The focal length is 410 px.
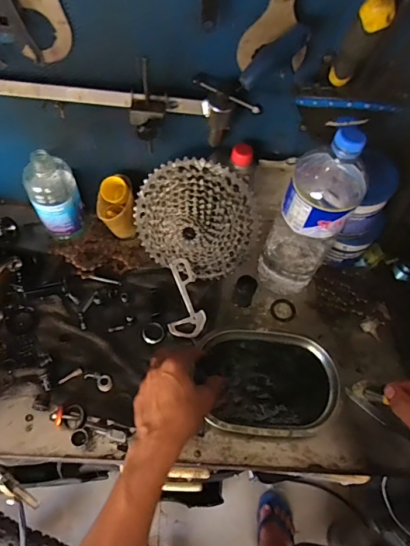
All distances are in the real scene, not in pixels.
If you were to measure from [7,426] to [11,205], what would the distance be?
0.38m

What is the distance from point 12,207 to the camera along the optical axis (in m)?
0.73

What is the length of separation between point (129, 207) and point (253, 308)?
0.26 meters

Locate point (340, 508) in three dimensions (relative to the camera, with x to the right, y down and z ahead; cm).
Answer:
(42.2, 73.7, 128.0)

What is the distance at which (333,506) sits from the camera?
128.4cm

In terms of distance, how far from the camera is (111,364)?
0.61 m

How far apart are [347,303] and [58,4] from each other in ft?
1.89

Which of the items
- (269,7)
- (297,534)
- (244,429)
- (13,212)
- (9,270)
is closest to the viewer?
(269,7)

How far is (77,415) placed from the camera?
0.56 metres

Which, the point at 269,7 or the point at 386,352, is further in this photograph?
the point at 386,352

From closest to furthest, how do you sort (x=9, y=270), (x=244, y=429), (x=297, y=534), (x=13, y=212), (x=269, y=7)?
(x=269, y=7), (x=244, y=429), (x=9, y=270), (x=13, y=212), (x=297, y=534)

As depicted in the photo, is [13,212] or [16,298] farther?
[13,212]

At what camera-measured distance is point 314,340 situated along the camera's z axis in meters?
0.64

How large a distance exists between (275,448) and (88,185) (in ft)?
1.62

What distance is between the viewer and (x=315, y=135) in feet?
1.87

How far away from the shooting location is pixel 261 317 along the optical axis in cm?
67.4

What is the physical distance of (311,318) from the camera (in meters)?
0.68

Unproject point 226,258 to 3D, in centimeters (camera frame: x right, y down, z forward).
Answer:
(3.4, -2.3, 65.6)

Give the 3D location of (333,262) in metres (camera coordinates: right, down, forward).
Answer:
(0.223, -0.017, 0.719)

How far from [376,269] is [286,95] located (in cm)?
32.5

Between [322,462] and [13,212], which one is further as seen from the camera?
[13,212]

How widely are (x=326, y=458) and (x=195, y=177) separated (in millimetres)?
438

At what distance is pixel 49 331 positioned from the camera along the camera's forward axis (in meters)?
0.63
